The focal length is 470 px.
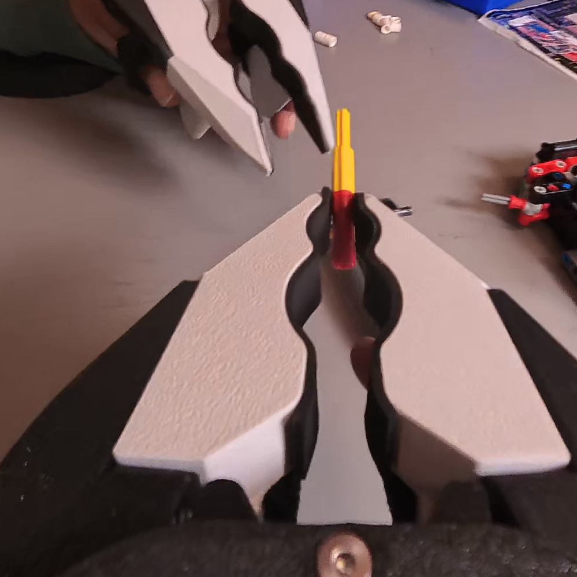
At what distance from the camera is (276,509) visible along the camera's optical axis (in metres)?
0.174

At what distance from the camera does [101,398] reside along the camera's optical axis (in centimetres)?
7.8

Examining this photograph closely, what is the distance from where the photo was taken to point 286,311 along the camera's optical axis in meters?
0.091

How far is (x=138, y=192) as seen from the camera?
0.881 feet

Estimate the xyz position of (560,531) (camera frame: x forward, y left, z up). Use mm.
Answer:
(56, -33, -29)

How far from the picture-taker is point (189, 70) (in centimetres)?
20.1

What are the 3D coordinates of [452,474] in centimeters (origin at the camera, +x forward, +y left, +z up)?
(6.7, -2.4, -2.6)

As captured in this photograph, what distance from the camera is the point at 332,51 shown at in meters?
0.358

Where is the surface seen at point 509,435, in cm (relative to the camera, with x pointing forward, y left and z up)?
(6.6, -3.2, -2.1)

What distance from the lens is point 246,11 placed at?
0.723 feet

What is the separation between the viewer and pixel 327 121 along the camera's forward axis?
0.710 ft

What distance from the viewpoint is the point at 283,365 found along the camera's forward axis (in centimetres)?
8.0
